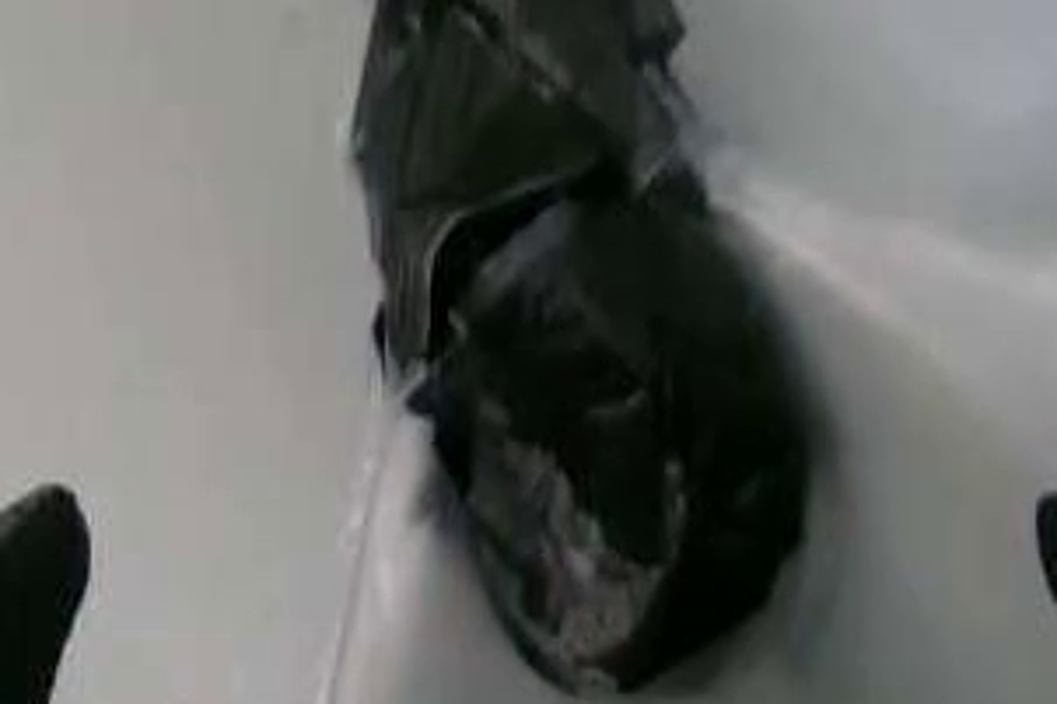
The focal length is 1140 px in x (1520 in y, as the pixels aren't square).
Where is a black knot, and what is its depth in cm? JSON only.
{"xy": [572, 355], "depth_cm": 18.9}
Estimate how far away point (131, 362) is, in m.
0.273
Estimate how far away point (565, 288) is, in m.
0.188
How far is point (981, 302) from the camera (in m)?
0.169
